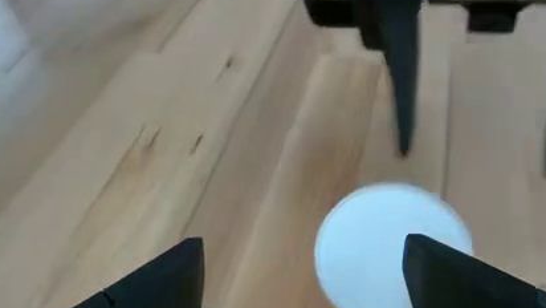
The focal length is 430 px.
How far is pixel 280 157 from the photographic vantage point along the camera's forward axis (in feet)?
0.802

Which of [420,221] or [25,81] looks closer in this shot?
[420,221]

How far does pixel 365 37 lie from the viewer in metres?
0.217

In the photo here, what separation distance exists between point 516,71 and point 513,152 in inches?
3.07

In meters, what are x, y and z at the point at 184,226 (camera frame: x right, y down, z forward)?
(-0.044, 0.036, 0.214)

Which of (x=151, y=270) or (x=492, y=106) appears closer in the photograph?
(x=151, y=270)

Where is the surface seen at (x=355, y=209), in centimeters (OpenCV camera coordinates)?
(2.6, 1.8, 13.6)

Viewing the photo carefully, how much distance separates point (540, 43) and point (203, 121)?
247mm

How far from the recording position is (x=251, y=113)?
0.269 metres

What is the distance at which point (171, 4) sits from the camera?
0.361 metres

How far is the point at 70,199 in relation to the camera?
226 millimetres

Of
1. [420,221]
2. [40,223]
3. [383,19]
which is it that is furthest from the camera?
[40,223]

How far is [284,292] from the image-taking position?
0.621ft

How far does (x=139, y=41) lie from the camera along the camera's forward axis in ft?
1.067

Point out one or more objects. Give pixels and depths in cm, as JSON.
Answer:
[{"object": "white cap", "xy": [392, 256], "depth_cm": 12.6}]

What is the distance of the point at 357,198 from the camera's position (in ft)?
0.454

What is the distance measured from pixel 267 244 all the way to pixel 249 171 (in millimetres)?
47

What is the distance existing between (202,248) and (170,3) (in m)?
0.309
